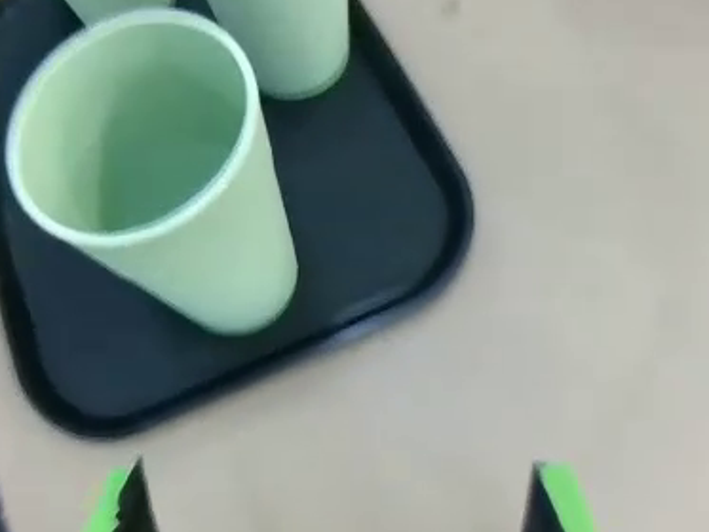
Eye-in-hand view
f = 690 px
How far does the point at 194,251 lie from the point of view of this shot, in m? 0.224 m
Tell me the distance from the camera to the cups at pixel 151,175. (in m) 0.307 m
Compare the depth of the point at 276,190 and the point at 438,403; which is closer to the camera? the point at 276,190
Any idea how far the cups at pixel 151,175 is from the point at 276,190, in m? 0.076 m
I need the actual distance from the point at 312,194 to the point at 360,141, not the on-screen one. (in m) 0.041 m
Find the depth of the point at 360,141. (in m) 0.382 m
